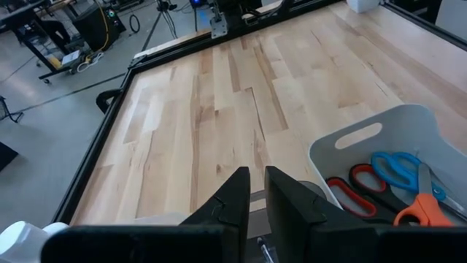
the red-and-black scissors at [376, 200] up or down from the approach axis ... down
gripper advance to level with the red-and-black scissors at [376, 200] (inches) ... 5.1
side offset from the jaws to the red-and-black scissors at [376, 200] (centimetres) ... right by 15.1
